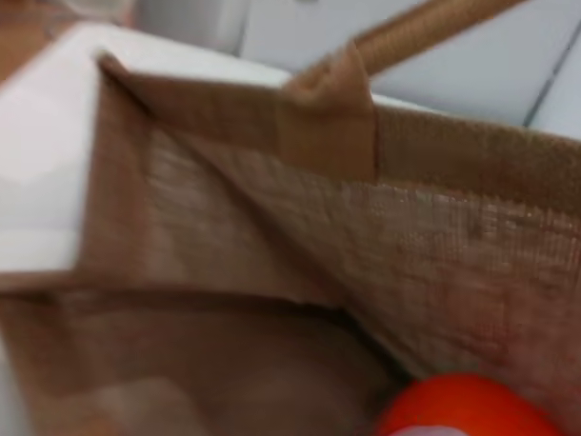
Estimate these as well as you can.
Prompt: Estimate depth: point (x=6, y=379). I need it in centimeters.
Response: about 26.5 cm

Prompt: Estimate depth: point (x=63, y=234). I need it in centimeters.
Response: about 35.7 cm

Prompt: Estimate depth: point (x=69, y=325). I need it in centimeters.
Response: about 29.9 cm

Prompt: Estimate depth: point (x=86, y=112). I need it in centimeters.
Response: about 48.7 cm

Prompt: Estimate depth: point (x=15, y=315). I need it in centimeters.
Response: about 29.5 cm

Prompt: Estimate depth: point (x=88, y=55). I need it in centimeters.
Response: about 58.0 cm

